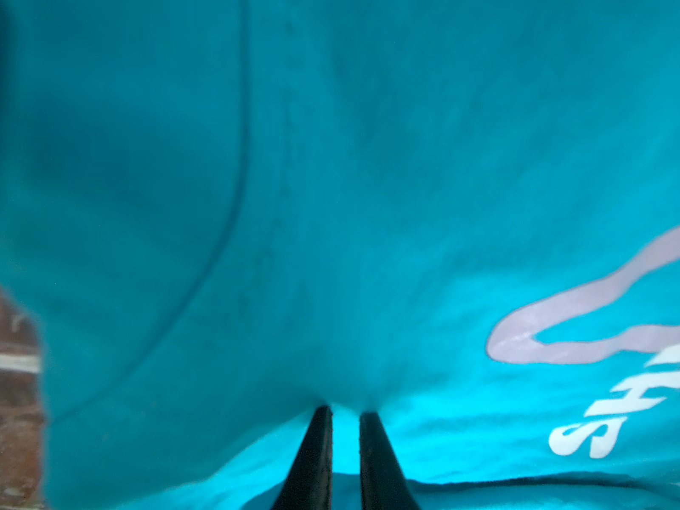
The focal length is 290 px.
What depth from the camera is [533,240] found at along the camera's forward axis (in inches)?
2.41

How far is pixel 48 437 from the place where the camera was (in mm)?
91

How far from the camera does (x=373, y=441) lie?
0.073m

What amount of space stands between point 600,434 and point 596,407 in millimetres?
26

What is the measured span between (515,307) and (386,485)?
0.169ft

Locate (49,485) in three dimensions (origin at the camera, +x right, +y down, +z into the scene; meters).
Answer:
(-0.109, 0.081, 0.109)

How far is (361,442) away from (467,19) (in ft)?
0.289

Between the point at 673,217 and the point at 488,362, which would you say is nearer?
the point at 673,217

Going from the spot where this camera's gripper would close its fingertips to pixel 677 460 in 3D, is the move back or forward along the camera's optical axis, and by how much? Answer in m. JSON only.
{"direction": "forward", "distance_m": 0.042}

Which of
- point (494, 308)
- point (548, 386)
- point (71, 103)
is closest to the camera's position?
point (71, 103)

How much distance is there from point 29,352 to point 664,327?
0.550 feet

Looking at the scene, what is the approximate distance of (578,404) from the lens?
0.107m

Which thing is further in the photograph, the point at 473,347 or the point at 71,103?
the point at 473,347

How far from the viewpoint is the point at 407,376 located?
0.087 meters

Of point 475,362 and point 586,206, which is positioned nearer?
point 586,206

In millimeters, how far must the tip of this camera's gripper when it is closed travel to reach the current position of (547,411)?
80

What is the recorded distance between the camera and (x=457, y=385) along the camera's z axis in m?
0.091

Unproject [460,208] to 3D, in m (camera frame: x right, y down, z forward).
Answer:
(0.024, -0.009, 0.056)

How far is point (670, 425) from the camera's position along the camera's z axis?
12.0 cm

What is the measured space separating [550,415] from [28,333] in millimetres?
164

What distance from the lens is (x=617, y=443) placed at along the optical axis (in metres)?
0.128

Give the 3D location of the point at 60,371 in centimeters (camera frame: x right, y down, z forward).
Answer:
(-6.9, 2.7, 7.3)

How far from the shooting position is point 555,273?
6.8cm

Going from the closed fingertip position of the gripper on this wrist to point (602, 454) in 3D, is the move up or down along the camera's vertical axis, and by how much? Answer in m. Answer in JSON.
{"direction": "down", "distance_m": 0.038}

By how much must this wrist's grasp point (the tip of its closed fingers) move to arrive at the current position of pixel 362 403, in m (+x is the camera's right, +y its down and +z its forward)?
(0.006, -0.005, -0.001)

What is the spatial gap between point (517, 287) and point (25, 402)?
133 mm

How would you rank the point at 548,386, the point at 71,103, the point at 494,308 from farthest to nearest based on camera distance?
the point at 548,386
the point at 494,308
the point at 71,103
